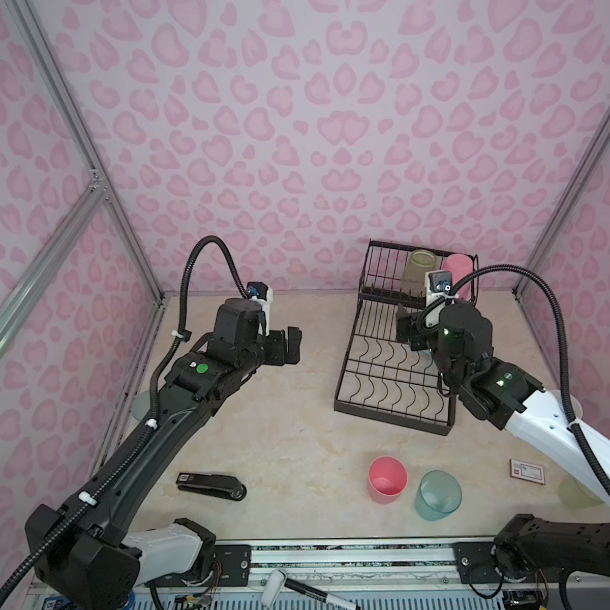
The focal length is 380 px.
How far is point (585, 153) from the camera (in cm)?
91.9
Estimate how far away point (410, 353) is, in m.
1.070
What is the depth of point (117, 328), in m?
1.057
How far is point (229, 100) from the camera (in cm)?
84.3
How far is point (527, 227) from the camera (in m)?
1.084
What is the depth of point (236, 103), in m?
0.846
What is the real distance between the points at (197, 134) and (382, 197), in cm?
48.2
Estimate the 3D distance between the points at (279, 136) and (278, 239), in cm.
29.0
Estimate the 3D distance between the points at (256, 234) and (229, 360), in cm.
62.8
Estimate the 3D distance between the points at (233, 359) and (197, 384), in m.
0.068
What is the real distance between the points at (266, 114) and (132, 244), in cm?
52.9
